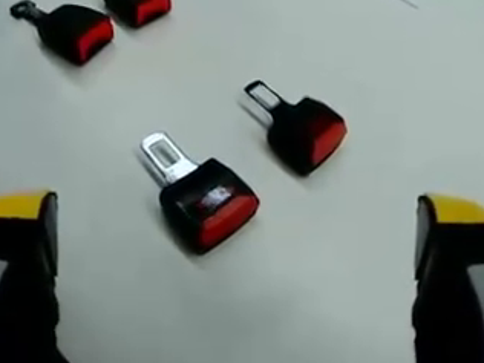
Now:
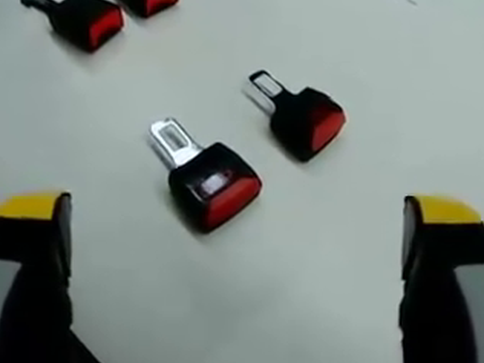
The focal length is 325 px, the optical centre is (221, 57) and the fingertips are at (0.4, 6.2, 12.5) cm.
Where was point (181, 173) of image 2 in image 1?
[172, 191]
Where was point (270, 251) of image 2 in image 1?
[270, 269]
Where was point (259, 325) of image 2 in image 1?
[259, 346]
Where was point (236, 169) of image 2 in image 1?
[232, 186]
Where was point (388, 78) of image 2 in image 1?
[389, 84]
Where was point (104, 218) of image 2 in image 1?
[95, 235]
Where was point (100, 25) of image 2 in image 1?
[89, 36]
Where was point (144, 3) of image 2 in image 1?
[135, 13]
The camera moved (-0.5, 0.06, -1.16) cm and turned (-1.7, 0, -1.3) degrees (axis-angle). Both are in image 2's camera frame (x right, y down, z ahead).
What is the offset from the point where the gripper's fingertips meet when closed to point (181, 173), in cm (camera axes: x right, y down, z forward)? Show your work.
In image 1: (172, 191)
Lens distortion: too large to triangulate
Estimated depth ≈ 19.7 cm
Right of the camera ≈ -2.6 cm
Down from the camera ≈ 7.4 cm
From the fingertips = (right, down, depth) - fingertips = (-2.6, 7.4, 19.7) - (0.4, 6.2, 12.5) = (-3.0, 1.2, 7.2) cm
Would the fingertips close on that exact spot? no
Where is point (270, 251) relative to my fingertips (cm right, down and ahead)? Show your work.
In image 1: (270, 269)
Lens distortion: too large to triangulate
Estimated depth ≈ 18.4 cm
Right of the camera ≈ 3.2 cm
Down from the camera ≈ 12.8 cm
From the fingertips = (right, down, depth) - fingertips = (3.2, 12.8, 18.4) - (0.4, 6.2, 12.5) = (2.8, 6.6, 5.9) cm
Would the fingertips close on that exact spot? no
